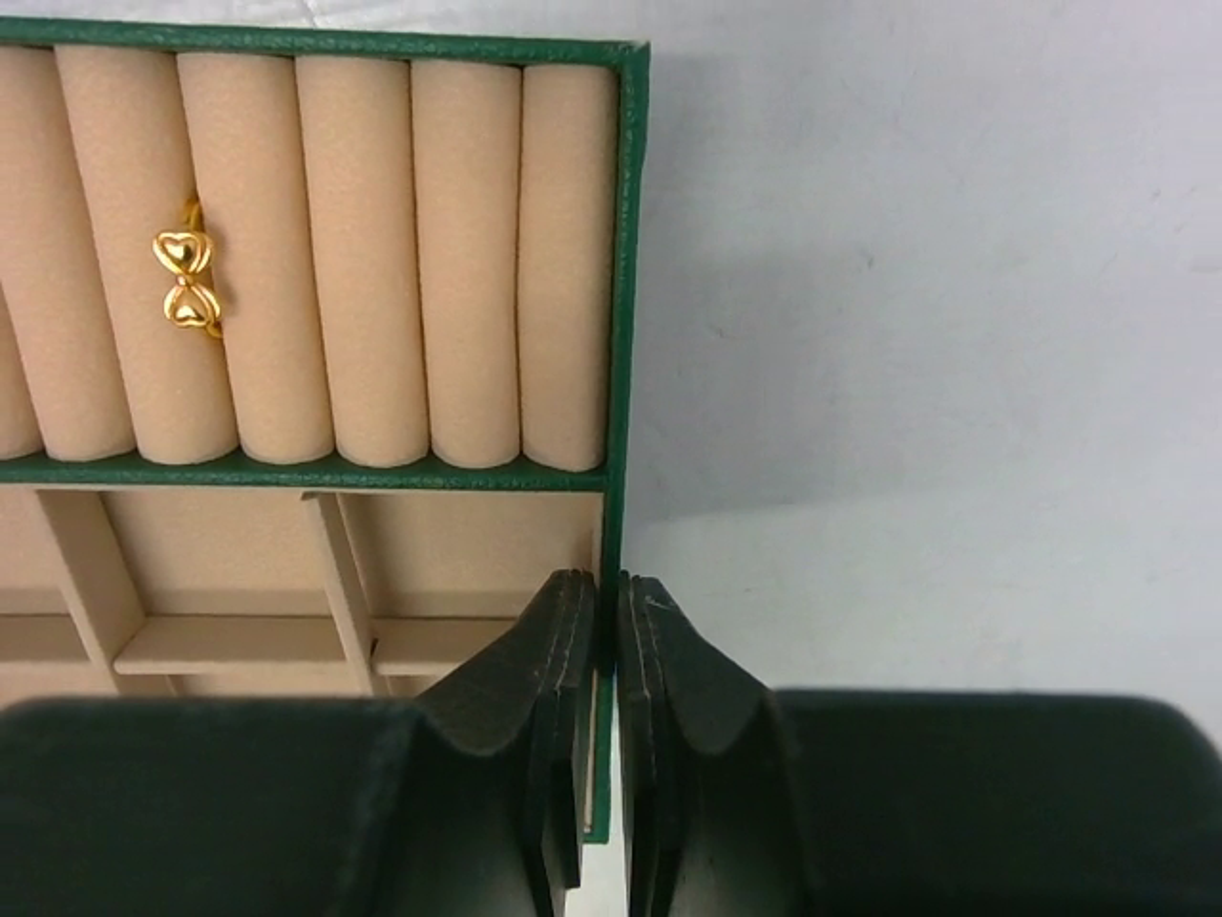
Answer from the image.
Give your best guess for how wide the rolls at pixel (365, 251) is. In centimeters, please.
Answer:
1.6 centimeters
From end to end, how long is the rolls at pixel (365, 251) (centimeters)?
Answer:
6.4 centimeters
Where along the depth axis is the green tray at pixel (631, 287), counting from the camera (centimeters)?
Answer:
12.0 centimeters
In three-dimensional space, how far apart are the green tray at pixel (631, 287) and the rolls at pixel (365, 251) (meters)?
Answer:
0.042 meters
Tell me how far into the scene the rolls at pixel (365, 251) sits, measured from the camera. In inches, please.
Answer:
4.6 inches
